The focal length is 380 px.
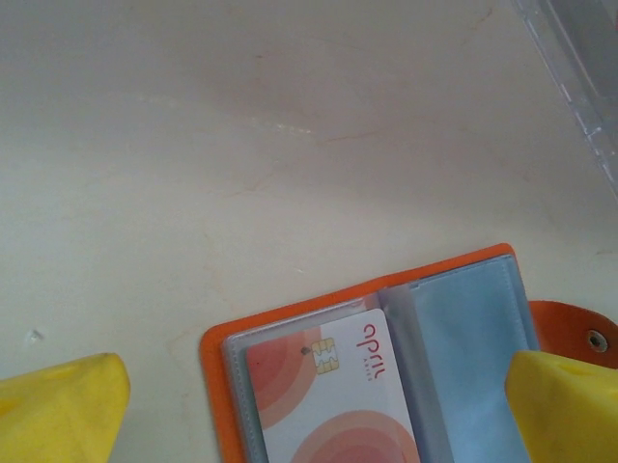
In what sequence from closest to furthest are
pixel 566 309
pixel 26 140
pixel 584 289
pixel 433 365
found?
pixel 26 140, pixel 433 365, pixel 566 309, pixel 584 289

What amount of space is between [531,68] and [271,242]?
0.19m

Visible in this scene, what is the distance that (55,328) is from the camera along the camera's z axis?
11.7 centimetres

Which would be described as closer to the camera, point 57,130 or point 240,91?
point 57,130

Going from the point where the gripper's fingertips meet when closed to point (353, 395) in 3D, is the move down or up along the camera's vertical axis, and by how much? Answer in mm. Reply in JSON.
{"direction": "down", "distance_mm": 26}

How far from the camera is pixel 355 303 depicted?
0.15 metres

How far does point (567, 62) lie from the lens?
22.8 centimetres

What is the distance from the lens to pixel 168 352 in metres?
0.13

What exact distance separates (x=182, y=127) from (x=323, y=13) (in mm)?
87

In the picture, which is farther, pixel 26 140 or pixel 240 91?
pixel 240 91

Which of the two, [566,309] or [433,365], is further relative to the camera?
[566,309]

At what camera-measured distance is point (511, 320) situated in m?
0.17

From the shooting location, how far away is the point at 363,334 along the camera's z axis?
0.15 meters

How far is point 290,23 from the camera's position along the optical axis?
16.5 cm

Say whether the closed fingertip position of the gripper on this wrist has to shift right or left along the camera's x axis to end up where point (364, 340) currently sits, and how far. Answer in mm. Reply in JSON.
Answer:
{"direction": "right", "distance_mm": 20}

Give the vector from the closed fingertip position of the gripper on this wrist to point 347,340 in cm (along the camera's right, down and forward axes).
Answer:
(1.3, 0.7, 5.0)

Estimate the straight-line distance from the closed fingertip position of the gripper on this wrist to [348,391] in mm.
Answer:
53

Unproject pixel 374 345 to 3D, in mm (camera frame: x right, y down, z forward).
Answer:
(25, 44, 146)

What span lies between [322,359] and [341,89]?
11.5cm

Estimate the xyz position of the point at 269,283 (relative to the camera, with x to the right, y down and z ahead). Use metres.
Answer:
(-0.015, 0.020, 0.144)

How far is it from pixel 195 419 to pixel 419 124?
6.15 inches

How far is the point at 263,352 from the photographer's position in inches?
5.22

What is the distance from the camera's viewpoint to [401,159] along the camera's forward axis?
17.5cm

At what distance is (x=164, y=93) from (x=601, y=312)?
24.3 cm

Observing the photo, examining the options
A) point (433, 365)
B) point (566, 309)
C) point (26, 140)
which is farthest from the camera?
point (566, 309)

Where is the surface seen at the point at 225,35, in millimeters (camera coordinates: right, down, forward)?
(-34, -80, 154)

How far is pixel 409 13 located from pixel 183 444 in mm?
214
